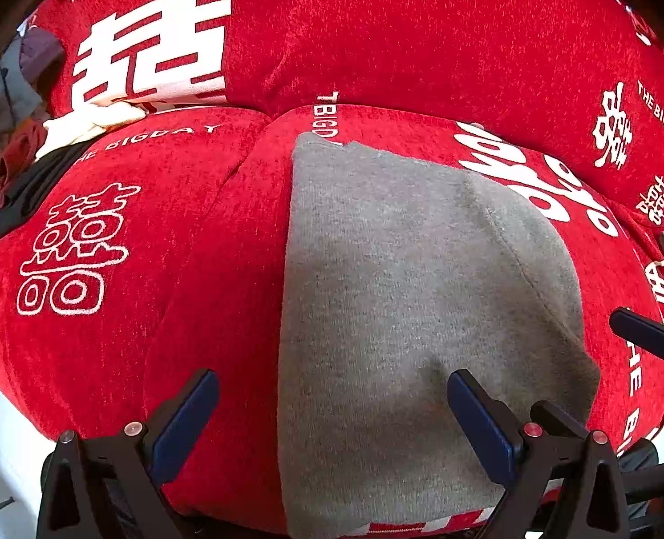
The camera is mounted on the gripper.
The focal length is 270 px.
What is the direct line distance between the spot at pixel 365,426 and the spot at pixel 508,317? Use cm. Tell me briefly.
Around 9.9 cm, point to point.
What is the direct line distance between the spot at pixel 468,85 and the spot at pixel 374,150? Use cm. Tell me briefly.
Around 27.0 cm, point to point.
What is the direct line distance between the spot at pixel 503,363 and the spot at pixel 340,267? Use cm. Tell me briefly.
Around 10.3 cm, point to point.
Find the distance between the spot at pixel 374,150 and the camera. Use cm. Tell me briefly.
About 22.3 cm.
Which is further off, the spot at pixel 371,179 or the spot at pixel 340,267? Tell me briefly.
The spot at pixel 371,179 is the more distant one.
